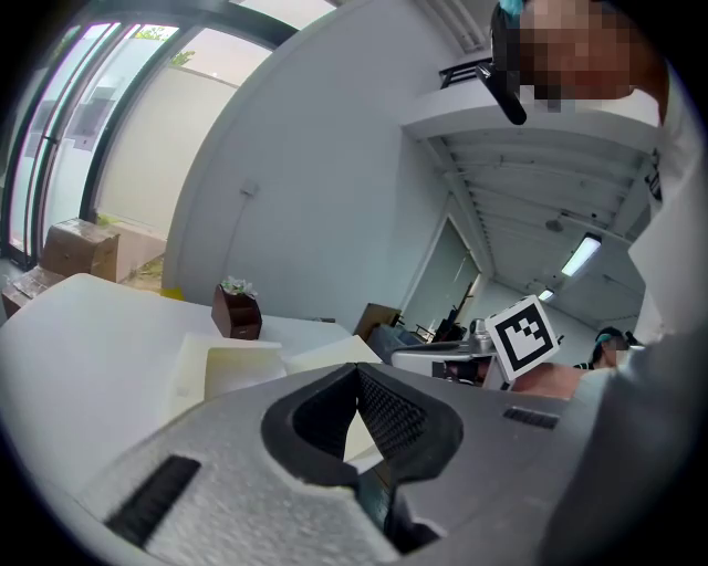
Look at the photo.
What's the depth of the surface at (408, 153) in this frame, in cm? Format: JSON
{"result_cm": 131.5}
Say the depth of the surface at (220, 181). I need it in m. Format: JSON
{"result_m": 0.704}
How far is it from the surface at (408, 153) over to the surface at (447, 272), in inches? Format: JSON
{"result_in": 84.2}
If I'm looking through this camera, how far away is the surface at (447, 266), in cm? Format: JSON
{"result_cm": 270.2}
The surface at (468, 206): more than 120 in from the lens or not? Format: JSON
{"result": false}
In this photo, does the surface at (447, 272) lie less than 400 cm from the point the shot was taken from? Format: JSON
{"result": true}
